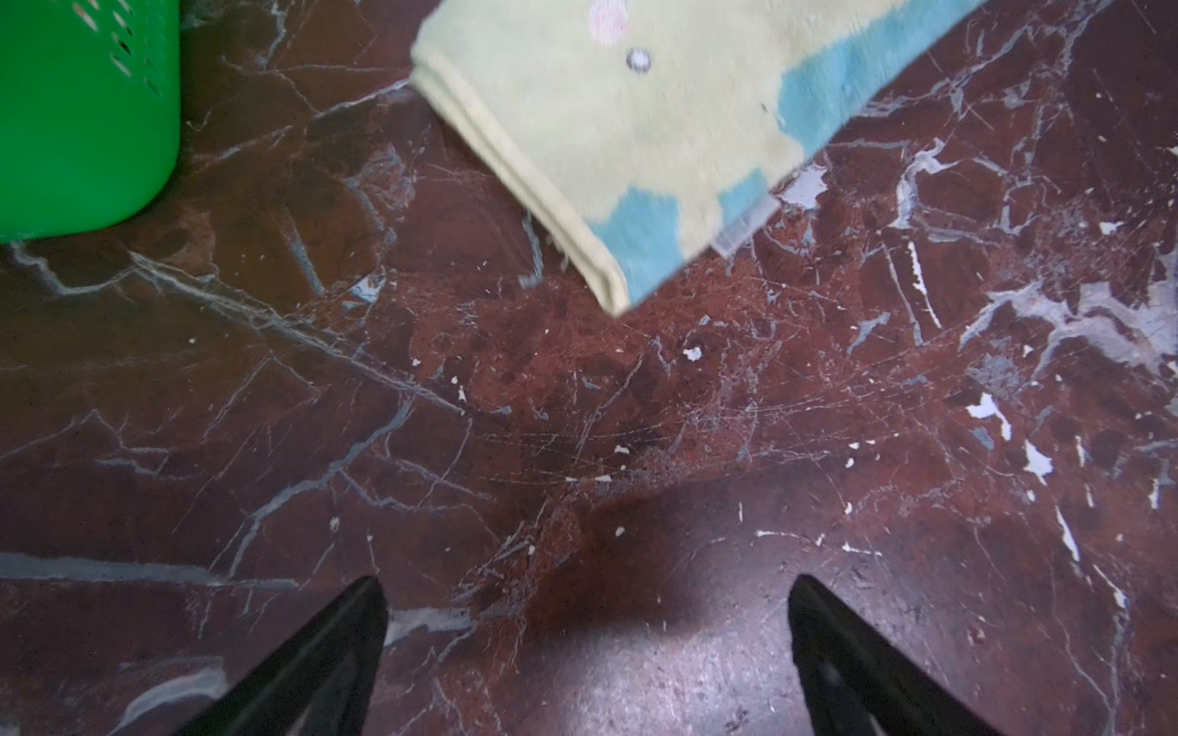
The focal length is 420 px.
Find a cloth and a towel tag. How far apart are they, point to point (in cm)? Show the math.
Cloth: pixel (640, 113), depth ≈ 15.3 cm
Towel tag: pixel (734, 236), depth ≈ 16.0 cm
Offset across the image ≈ 5.5 cm
Depth offset = 16.0 - 15.3 = 0.7 cm
Distance = sqrt(offset across the image^2 + depth offset^2) = sqrt(5.5^2 + 0.7^2) = 5.5 cm
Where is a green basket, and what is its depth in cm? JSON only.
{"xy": [116, 83], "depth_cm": 13.1}
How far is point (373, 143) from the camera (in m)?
0.165
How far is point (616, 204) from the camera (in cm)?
15.0
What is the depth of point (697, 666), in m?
0.136
